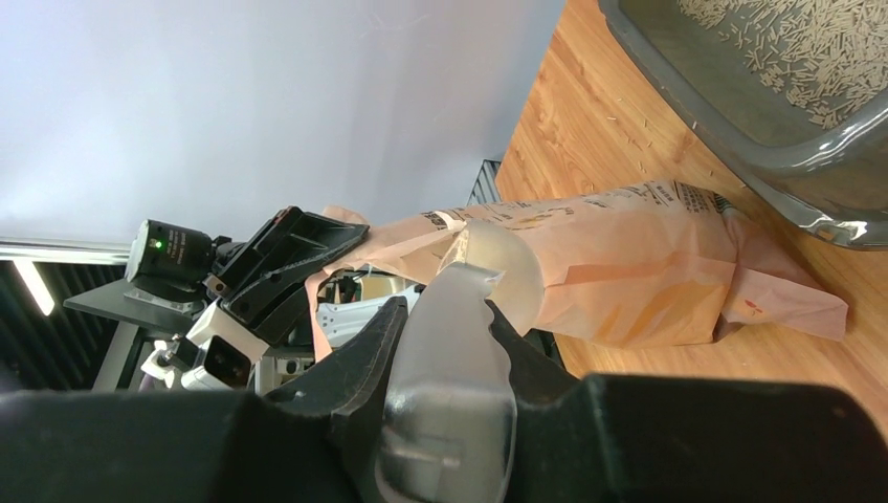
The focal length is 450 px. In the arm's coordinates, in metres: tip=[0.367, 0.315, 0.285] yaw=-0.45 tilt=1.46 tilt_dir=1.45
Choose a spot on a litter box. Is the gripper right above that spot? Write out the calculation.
Litter box: pixel (815, 168)
Spot straight below the gripper: right of the image
Offset right in the image ≈ 0.041 m (as if seen from straight overhead; perspective puts the point's pixel left of the landing spot)
Offset up in the image ≈ 0.055 m
Image right, in the arm's axes = (cos(yaw), sin(yaw)) = (cos(-0.45), sin(-0.45)) = (0.900, -0.435)
Image up, in the arm's axes = (-sin(yaw), cos(yaw)) = (0.435, 0.900)
Move = offset right × image right + offset up × image up = 0.041 × (0.900, -0.435) + 0.055 × (0.435, 0.900) = (0.061, 0.032) m
Target = tip + move = (0.367, 0.315) + (0.061, 0.032) = (0.428, 0.347) m
Distance to move = √(0.061² + 0.032²) = 0.069 m
Lined up (within 0.02 m)? 0.069 ≥ 0.02, so no
